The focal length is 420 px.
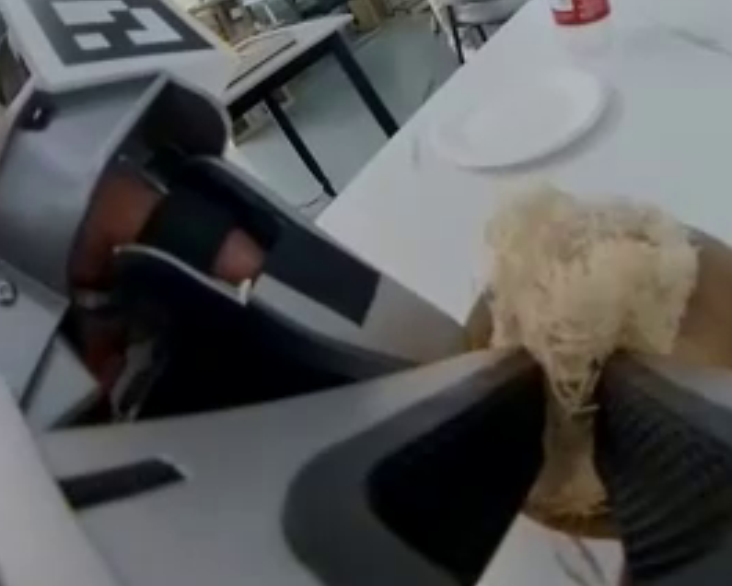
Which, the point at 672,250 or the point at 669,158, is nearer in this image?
the point at 672,250

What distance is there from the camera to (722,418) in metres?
0.06

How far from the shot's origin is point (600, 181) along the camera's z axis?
0.745ft

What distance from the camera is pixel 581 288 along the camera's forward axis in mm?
94

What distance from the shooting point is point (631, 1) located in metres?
0.36

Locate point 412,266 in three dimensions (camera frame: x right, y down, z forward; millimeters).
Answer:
(28, -16, 273)

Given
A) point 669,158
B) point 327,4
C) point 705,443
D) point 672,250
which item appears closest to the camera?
point 705,443

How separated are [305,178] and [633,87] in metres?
2.06

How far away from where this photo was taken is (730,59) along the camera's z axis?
8.51 inches

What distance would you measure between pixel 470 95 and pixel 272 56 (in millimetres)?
771

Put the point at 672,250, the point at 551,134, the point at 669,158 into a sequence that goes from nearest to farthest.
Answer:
the point at 672,250
the point at 669,158
the point at 551,134

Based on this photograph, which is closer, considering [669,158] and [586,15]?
[669,158]

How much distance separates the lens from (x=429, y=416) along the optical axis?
84 millimetres

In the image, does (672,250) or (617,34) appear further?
(617,34)

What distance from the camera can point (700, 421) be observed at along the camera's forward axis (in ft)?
0.20

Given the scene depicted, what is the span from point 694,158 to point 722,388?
0.21 metres

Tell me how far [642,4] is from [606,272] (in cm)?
49.3

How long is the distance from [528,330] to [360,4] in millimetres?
4343

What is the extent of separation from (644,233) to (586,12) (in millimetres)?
336

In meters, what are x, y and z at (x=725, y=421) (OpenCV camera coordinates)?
(0.057, 0.028, 0.058)

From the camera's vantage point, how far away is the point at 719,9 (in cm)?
26.0

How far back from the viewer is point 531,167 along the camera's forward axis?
269mm

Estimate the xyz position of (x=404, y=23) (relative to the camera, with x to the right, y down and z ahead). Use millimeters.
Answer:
(171, -2447, 3485)
